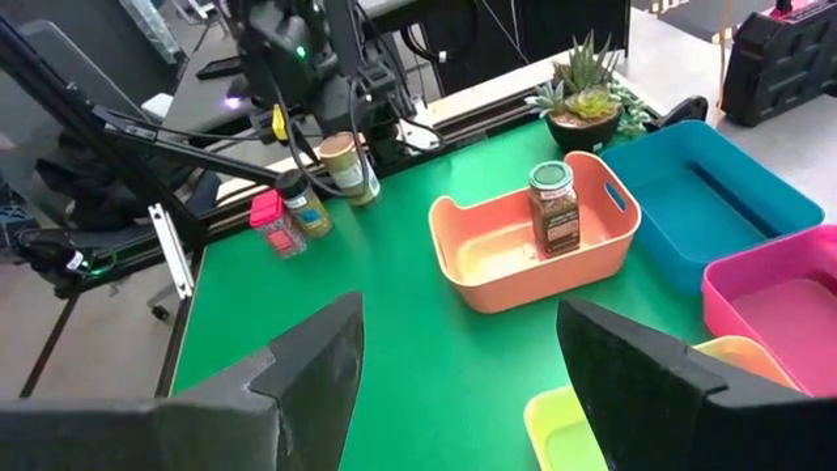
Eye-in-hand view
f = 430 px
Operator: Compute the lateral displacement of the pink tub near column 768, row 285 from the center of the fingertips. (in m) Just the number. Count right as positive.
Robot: 0.320
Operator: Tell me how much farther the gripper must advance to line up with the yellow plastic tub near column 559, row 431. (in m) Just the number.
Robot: 0.194
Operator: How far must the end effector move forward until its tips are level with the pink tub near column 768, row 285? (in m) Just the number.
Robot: 0.268
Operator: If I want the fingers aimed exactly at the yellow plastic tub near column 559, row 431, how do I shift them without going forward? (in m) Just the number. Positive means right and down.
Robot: (0.108, 0.235)
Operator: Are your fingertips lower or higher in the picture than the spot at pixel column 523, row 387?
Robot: higher
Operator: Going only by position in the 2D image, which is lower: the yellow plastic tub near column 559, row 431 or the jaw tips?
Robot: the yellow plastic tub near column 559, row 431
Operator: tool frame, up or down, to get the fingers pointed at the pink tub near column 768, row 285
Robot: down
